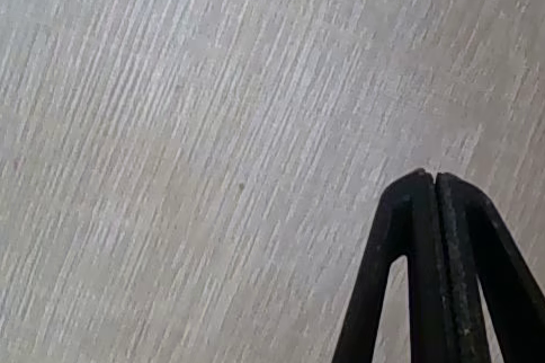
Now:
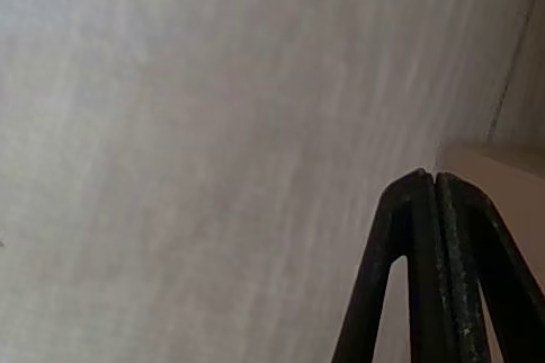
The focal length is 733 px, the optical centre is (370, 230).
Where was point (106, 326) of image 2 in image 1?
[314, 263]
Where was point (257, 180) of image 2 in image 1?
[445, 152]
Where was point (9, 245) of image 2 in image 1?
[248, 189]
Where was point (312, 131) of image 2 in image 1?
[493, 114]
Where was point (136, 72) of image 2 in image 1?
[362, 55]
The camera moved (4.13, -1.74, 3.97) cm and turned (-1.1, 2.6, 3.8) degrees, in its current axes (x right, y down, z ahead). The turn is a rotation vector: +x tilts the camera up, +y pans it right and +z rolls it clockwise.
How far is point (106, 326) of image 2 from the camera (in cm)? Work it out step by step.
In image 1: (314, 263)
Lens distortion: small
With the camera's turn undone = (314, 263) rotated by (1.1, -2.6, -3.8) degrees = (282, 254)
Shift in x = 282 - 106 = 176 px
Pixels from centre = 282 - 370 = -88 px
Depth = (focal length × move right - pixels from centre × move ahead) / shift = (733 × 4.13 - (-88) × 3.97) / 176 = (3027.29 - (-349.36)) / 176 = 3376.65 / 176 = 19.2 cm
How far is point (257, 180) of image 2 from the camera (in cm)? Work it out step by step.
In image 1: (445, 152)
Lens distortion: small
With the camera's turn undone = (445, 152) rotated by (1.1, -2.6, -3.8) degrees = (406, 134)
Shift in x = 406 - 257 = 149 px
Pixels from centre = 406 - 370 = 36 px
Depth = (focal length × move right - pixels from centre × move ahead) / shift = (733 × 4.13 - 36 × 3.97) / 149 = (3027.29 - 142.92) / 149 = 2884.37 / 149 = 19.4 cm
